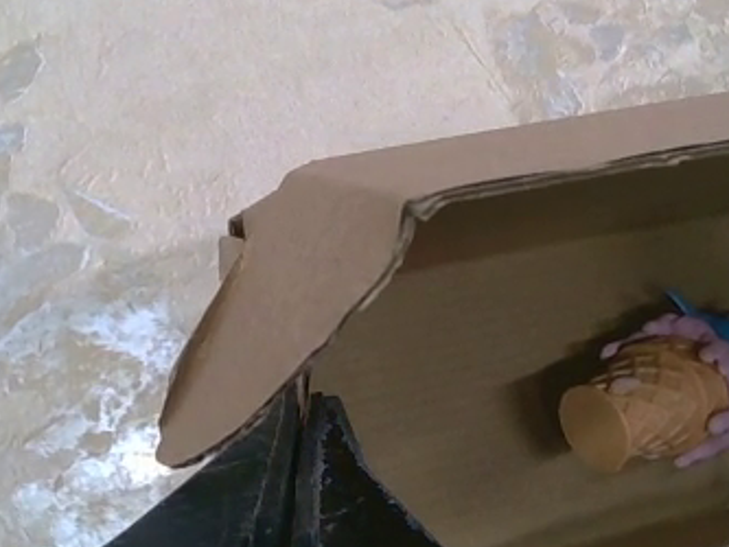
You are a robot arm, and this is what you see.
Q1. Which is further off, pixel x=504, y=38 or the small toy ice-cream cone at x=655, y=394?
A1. I think pixel x=504, y=38.

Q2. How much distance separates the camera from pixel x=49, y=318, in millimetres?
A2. It's about 234 millimetres away.

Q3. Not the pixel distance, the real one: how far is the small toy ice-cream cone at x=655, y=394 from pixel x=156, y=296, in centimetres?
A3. Straight line: 13.8 centimetres.

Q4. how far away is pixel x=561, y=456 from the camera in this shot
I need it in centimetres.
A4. About 24.6 centimetres.

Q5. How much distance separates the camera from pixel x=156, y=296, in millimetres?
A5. The depth is 242 millimetres.

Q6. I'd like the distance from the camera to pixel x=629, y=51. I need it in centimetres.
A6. Depth: 29.7 centimetres.

